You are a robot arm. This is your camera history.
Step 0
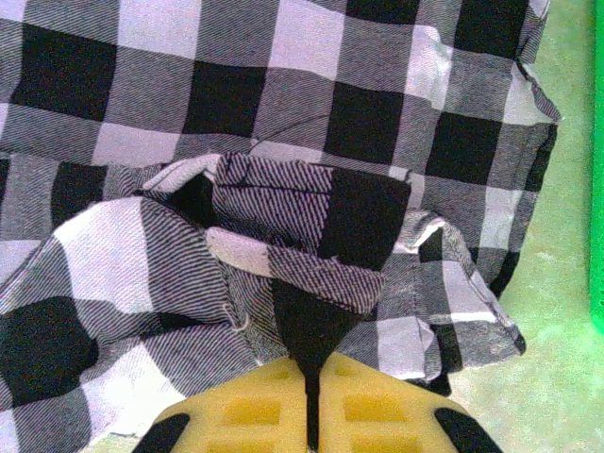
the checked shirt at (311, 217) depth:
8.0cm
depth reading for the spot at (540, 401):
25.9cm
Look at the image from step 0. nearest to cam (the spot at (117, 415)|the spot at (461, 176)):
the spot at (117, 415)
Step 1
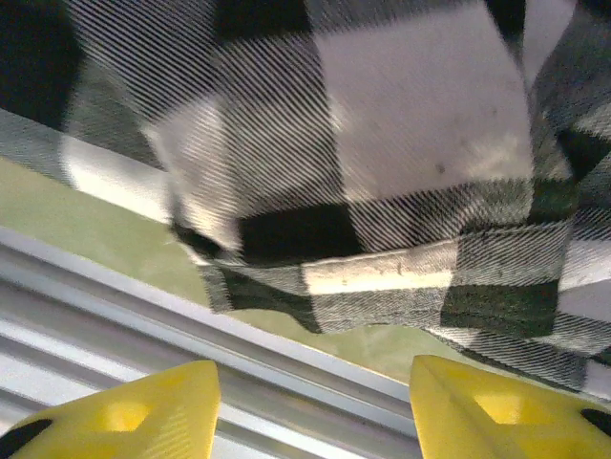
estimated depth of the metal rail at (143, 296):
16.1cm
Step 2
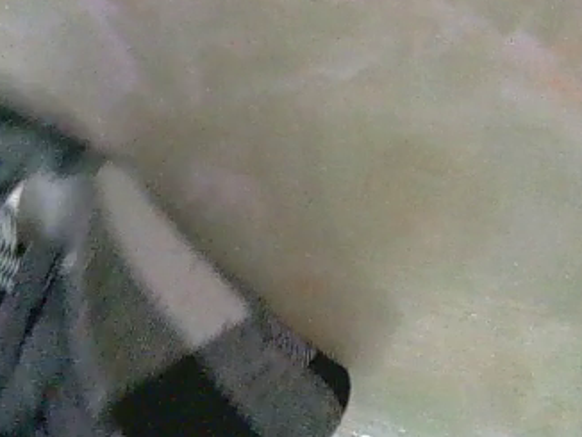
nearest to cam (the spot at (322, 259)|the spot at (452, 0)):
the spot at (452, 0)
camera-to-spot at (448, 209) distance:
13.0cm
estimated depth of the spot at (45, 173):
15.9cm
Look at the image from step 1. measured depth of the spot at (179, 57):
8.1cm
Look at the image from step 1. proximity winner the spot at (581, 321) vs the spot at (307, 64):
the spot at (307, 64)
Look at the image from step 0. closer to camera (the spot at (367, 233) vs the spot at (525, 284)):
the spot at (367, 233)
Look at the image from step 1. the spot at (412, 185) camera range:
8.2cm
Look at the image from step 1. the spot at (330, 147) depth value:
8.4cm
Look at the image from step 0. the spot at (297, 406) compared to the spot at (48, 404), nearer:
the spot at (297, 406)
